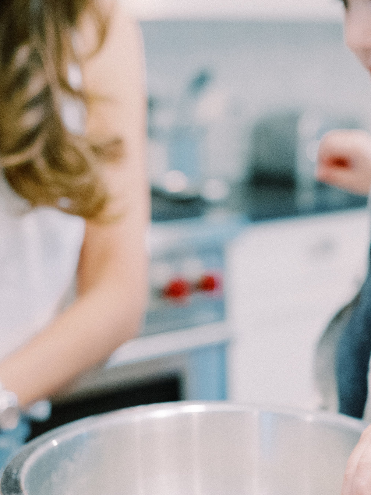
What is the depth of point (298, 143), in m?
2.418
